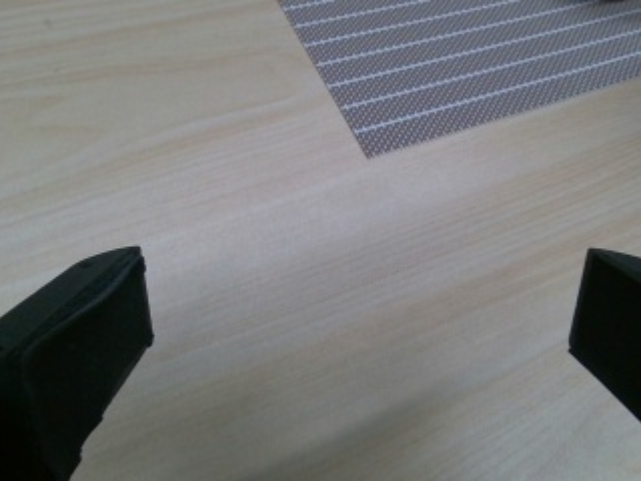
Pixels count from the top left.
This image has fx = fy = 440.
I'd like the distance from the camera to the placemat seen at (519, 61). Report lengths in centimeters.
It's 19.5 cm away.

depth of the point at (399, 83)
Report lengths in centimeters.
Somewhere near 18.2 cm.

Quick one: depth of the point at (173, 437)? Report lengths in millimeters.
116 mm from the camera.

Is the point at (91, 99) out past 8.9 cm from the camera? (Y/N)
Y

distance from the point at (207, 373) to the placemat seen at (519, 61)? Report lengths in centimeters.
approx 18.4 cm

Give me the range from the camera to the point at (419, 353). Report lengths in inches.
Close to 5.2 in.

